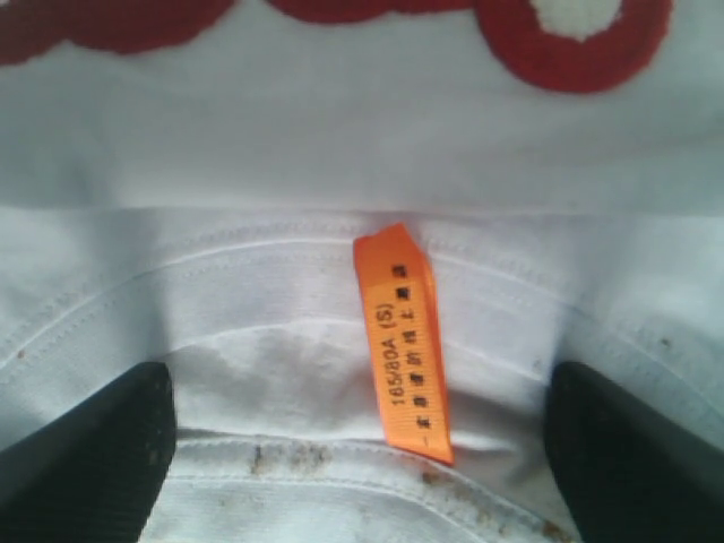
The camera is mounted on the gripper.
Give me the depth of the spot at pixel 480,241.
11.1 centimeters

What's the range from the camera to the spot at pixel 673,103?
10.4 centimeters

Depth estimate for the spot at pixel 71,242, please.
11.9 centimeters

